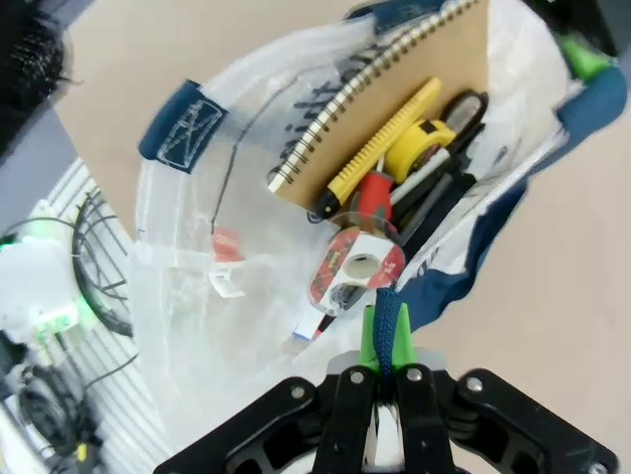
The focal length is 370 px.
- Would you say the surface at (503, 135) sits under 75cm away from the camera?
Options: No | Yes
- Yes
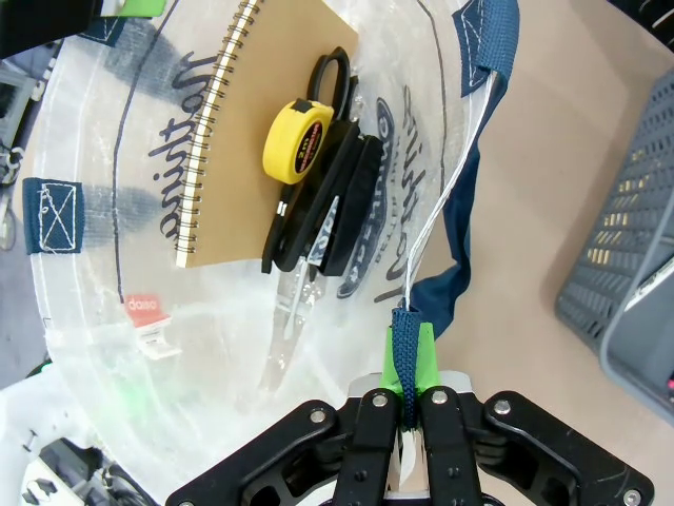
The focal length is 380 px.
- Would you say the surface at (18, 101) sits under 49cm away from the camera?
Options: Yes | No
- No
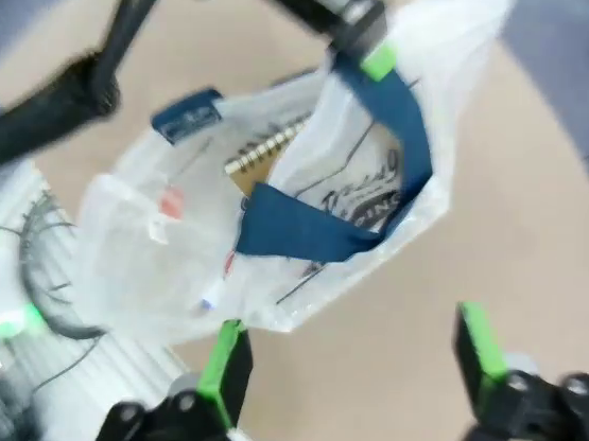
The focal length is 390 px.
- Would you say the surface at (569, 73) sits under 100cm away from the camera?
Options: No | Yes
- No
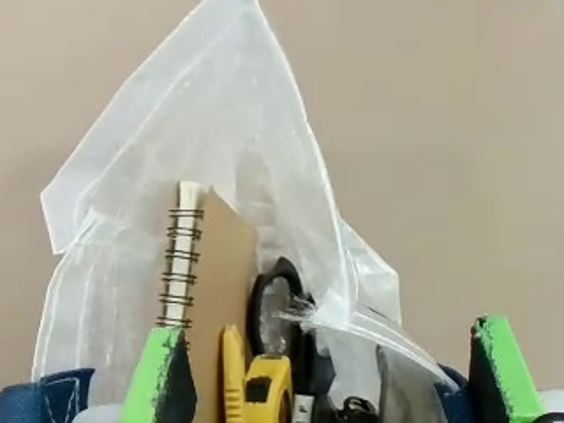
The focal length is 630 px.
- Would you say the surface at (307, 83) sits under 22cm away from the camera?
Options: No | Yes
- No
